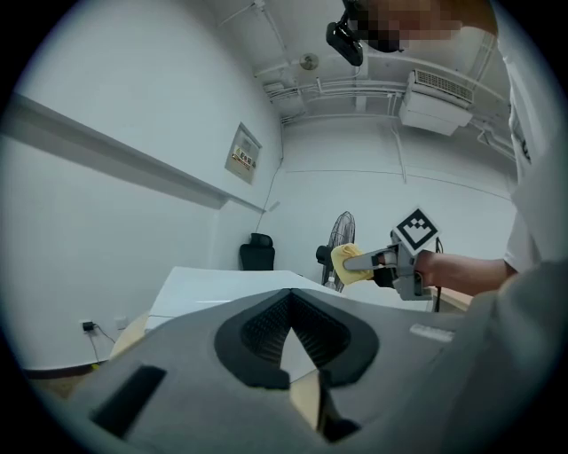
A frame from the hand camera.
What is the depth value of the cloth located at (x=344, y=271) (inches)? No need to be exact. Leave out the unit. 11
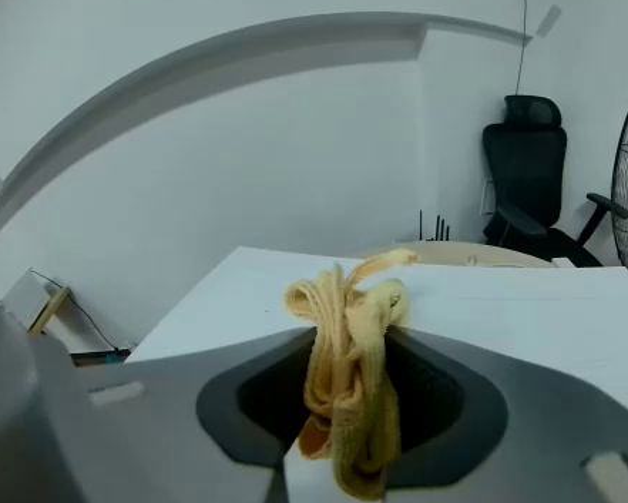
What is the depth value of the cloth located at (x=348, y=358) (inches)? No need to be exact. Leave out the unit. 4
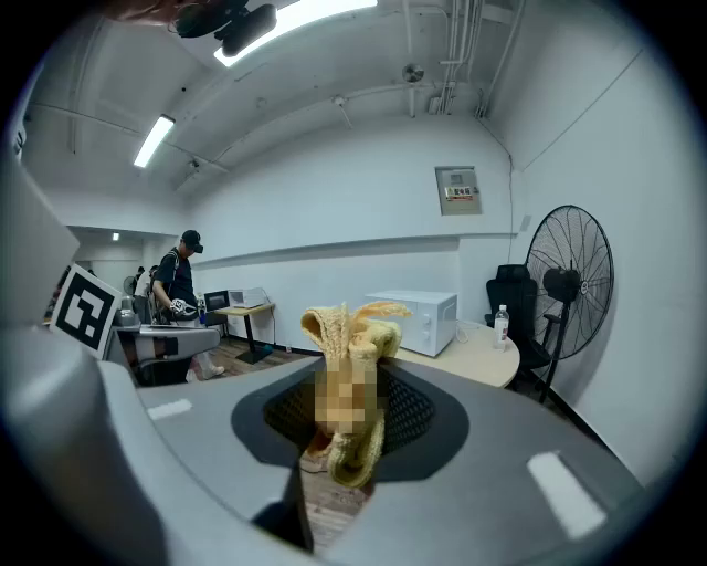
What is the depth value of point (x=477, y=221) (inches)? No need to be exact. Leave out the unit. 57
